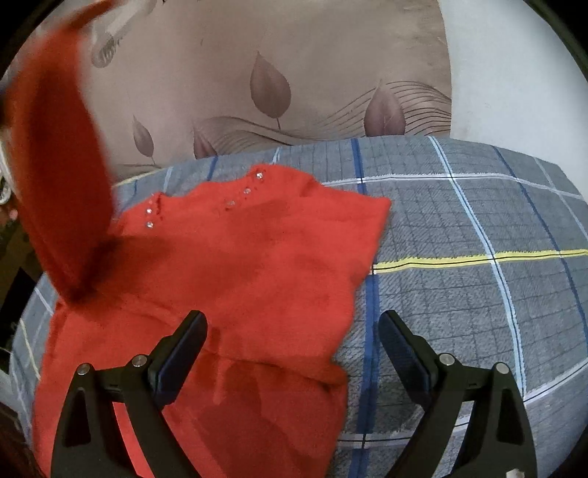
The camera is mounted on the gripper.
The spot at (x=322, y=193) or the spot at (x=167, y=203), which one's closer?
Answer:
the spot at (x=322, y=193)
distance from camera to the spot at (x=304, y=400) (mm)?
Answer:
~96 millimetres
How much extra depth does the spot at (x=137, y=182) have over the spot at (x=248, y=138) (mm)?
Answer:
~68 millimetres
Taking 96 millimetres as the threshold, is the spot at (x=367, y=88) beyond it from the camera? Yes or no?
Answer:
yes
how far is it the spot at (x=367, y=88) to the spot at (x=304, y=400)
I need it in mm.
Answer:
~307 millimetres
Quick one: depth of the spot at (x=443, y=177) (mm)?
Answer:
~190 millimetres
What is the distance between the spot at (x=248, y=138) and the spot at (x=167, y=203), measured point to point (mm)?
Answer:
~151 millimetres
